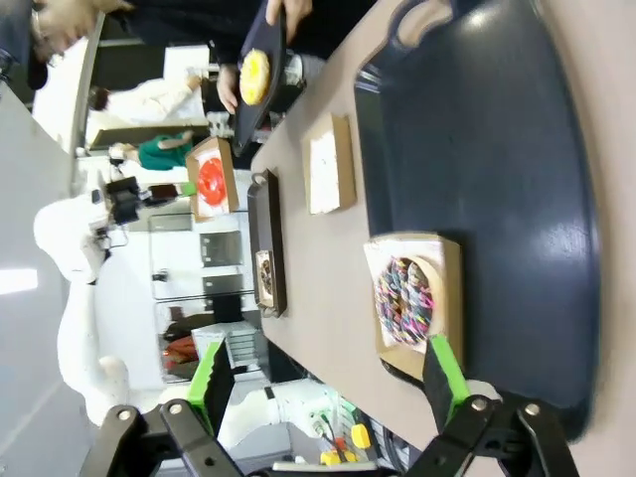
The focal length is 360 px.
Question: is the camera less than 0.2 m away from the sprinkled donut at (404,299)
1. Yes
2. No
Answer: 2.

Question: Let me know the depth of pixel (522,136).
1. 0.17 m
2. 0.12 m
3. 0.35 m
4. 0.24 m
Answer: 4.

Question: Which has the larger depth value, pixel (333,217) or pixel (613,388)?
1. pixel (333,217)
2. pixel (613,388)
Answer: 1.

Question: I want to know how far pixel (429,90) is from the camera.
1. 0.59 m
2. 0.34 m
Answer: 2.

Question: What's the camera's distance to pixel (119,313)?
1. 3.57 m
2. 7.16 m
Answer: 1.

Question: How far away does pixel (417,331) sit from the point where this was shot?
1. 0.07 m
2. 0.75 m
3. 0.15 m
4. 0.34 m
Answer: 4.

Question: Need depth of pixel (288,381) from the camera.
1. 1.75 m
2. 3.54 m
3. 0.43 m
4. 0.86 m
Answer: 1.

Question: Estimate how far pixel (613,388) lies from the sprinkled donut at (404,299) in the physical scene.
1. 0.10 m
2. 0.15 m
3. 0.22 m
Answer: 3.

